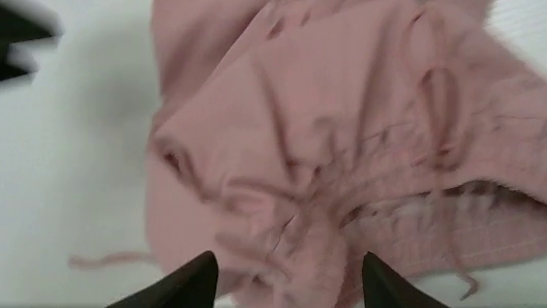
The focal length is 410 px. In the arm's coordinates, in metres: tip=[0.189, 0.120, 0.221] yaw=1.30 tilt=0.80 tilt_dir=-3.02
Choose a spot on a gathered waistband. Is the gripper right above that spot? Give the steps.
Gathered waistband: pixel (492, 229)
Spot straight below the gripper: (374, 205)
Gap right in the image ~ 0.082 m
Gap up in the image ~ -0.019 m
Image right, in the arm's axes = (cos(yaw), sin(yaw)) = (cos(1.30), sin(1.30)) = (0.267, 0.964)
Image up, in the arm's axes = (-sin(yaw), cos(yaw)) = (-0.964, 0.267)
Move = gap right * image right + gap up * image up = 0.082 * (0.267, 0.964) + (-0.019) * (-0.964, 0.267) = (0.040, 0.074) m
Goal = tip + move = (0.189, 0.120) + (0.040, 0.074) = (0.229, 0.194) m
Distance to move = sqrt(0.040**2 + 0.074**2) = 0.084 m
Lined up (within 0.02 m)? 0.084 >= 0.02, so no
